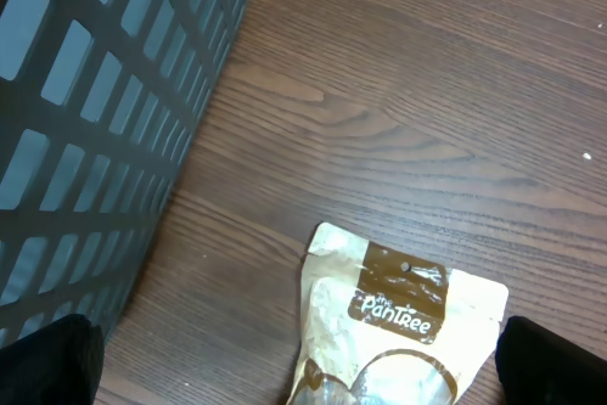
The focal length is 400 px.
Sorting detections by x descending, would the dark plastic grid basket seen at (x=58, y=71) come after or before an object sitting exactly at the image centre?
After

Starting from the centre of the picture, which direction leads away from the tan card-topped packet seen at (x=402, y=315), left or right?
Left

